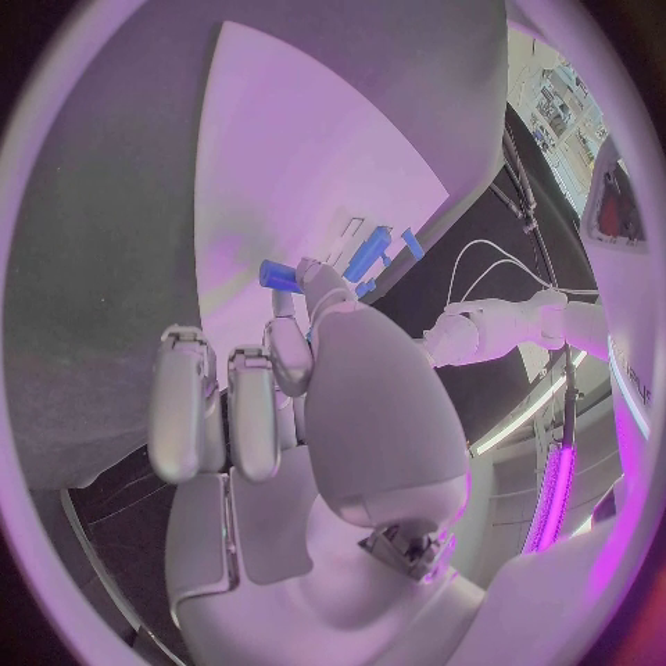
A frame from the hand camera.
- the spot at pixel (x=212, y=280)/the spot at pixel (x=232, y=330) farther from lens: the spot at pixel (x=232, y=330)
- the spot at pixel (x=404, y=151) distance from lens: 4.8 inches
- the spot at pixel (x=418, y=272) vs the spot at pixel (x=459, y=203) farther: the spot at pixel (x=418, y=272)
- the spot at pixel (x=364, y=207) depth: 6.2 inches
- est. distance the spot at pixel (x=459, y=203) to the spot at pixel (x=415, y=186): 13.4 inches
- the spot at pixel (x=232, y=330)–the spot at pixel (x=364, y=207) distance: 6.5 inches
